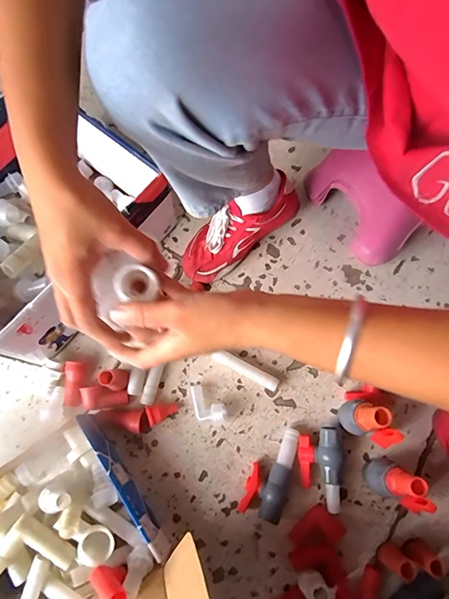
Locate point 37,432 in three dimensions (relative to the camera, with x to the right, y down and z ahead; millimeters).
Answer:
(-305, 216, 640)

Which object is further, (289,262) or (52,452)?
(289,262)

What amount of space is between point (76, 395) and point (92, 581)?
255 mm

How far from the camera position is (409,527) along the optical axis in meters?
0.598

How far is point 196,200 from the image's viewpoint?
49.6 centimetres

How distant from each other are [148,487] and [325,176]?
590mm

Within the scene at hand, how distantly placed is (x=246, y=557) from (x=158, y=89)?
2.054 ft

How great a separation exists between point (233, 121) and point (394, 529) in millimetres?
623

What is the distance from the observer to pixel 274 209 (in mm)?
659

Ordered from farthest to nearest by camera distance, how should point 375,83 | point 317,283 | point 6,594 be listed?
1. point 317,283
2. point 6,594
3. point 375,83

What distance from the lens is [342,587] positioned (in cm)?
56.4

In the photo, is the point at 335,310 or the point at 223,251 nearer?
the point at 335,310

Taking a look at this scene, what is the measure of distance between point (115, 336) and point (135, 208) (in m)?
0.295

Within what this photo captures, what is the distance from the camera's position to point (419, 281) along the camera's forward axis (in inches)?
28.29

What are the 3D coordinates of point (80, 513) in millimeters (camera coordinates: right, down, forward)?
(-195, 290, 532)

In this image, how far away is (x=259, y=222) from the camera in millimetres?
654

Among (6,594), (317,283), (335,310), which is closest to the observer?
(335,310)

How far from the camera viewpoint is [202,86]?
27.4cm

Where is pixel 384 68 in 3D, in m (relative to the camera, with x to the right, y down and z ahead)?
(0.150, -0.218, 0.370)

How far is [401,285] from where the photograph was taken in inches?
28.15

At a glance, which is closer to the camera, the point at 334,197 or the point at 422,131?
the point at 422,131

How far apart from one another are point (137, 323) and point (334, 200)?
57.4cm

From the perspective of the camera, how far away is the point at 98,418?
632 millimetres
